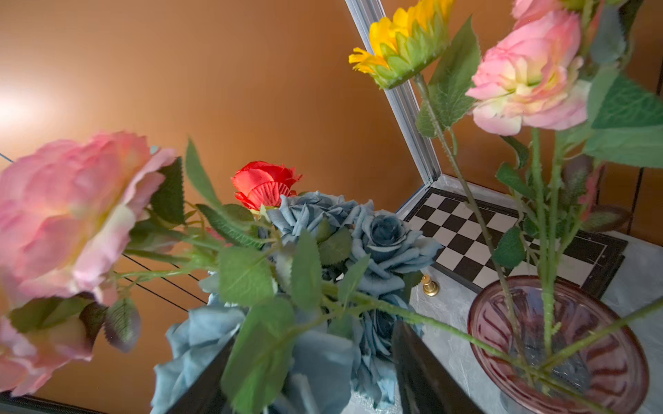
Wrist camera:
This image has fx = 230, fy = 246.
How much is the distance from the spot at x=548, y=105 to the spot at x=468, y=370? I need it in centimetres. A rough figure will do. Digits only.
38

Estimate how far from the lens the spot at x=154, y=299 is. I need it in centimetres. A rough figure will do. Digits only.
51

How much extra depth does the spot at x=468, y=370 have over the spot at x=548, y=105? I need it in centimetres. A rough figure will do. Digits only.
23

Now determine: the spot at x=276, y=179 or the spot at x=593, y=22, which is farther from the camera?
spot at x=276, y=179

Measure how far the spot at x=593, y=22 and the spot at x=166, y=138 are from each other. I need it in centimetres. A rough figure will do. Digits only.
52

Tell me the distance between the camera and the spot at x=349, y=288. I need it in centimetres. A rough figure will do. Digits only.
14

